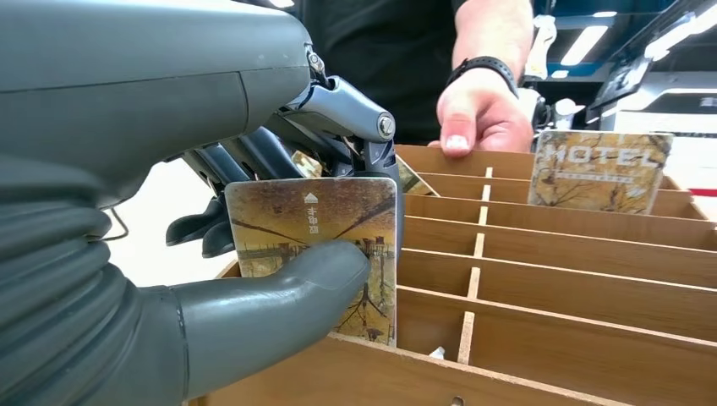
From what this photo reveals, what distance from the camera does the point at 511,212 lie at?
0.157 metres

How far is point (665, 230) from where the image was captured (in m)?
0.143

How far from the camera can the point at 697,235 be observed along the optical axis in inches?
5.57

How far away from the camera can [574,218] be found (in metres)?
0.151

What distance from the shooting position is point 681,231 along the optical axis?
5.60 inches

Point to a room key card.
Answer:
(353, 210)

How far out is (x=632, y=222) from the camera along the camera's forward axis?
146mm
